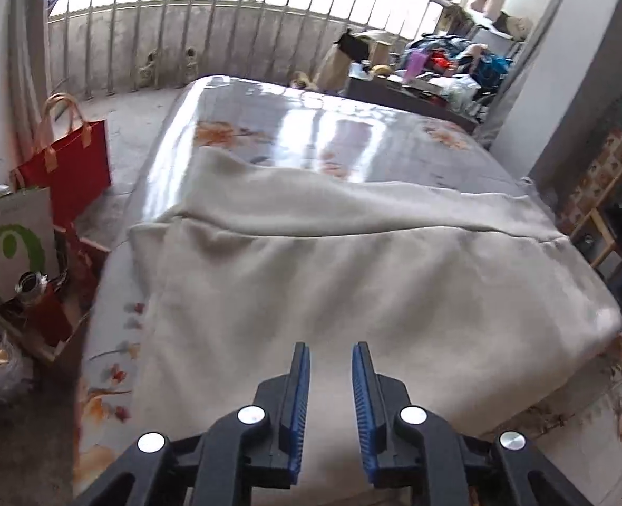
- Camera-to-spot at (132, 299) range?
- around 7.2 inches
- How far is the bags located at (63, 158) located from the table located at (305, 126)?
- around 29.7 inches
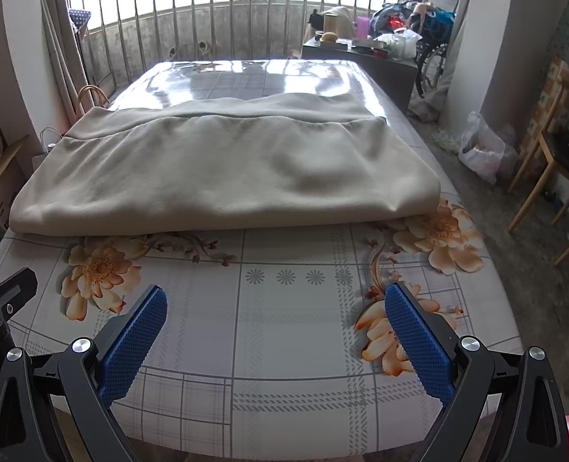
- Camera-to-railing located at (225, 11) range?
- around 62.4 inches
- How far is the railing located at (225, 11) located from the plastic bag located at (482, 148)?
- around 79.4 inches
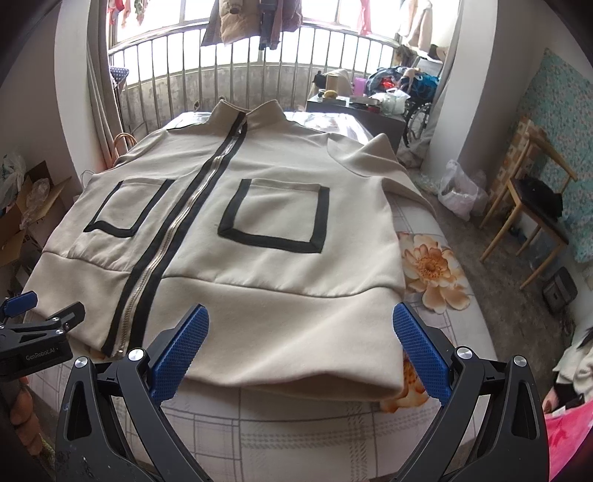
- Camera-to-zipper located at (167, 252) range?
- around 8.5 inches
- How far is the spot at (472, 236) located from the zipper located at (167, 252)?
- around 56.0 inches
